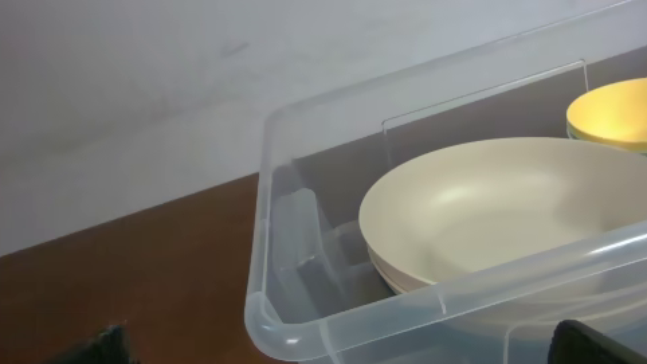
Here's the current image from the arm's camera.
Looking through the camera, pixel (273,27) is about 56 centimetres away.
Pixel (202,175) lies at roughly 63 centimetres from the camera.
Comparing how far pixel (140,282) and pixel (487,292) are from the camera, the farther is pixel (140,282).
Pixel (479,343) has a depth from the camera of 18 centimetres.
